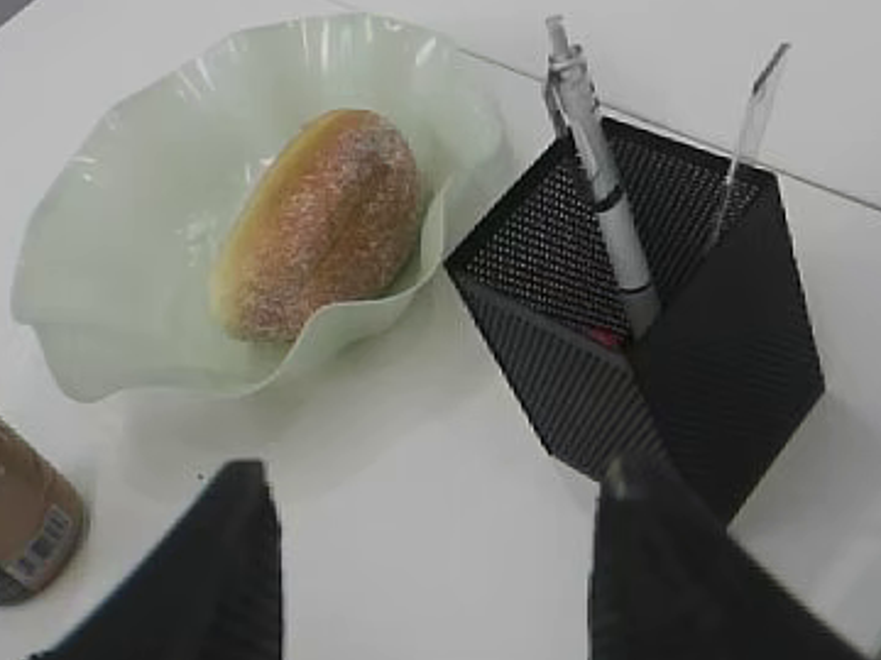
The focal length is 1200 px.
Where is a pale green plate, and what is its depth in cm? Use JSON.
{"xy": [128, 231], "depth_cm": 56.2}
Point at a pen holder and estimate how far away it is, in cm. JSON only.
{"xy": [710, 394], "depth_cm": 34.9}
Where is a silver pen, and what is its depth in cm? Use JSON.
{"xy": [568, 91], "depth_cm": 36.2}
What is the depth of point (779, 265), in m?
0.353
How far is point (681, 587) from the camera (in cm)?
9.0
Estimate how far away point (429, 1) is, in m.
0.649
